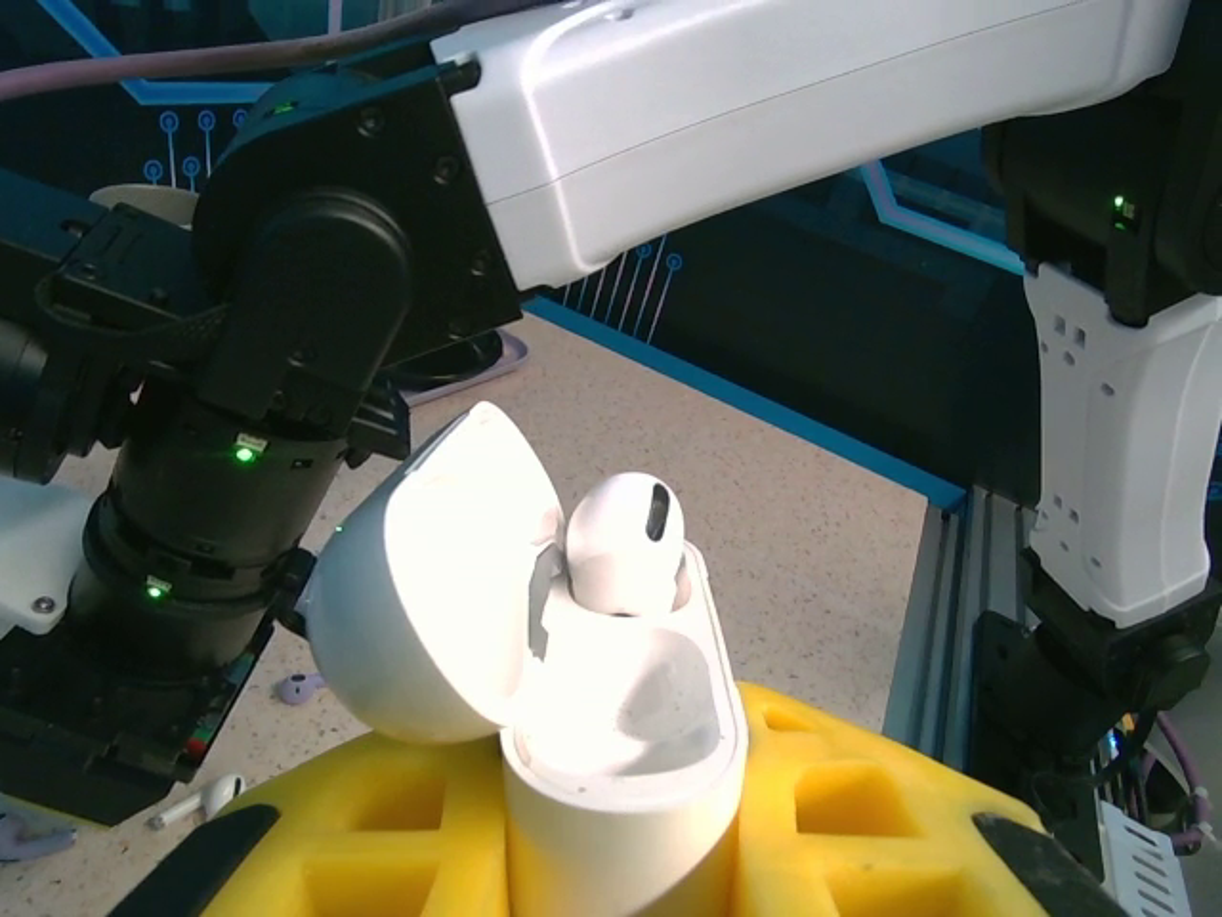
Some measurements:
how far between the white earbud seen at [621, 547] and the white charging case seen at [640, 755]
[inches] 0.9
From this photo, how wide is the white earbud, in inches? 0.5
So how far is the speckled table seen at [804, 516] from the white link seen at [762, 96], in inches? 18.6
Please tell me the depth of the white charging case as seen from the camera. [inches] 2.7
